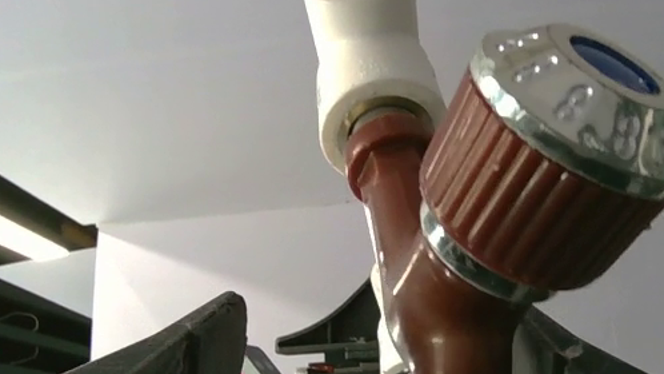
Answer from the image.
Query: If the image were mirrored left to right before planning, on which side, left or right, would the ribbed knob appear?
A) right
B) left
Result: B
Query: Measured horizontally, which side edge of the photo is a longer distance from the reddish-brown faucet: left or right?
A) right
B) left
Result: B
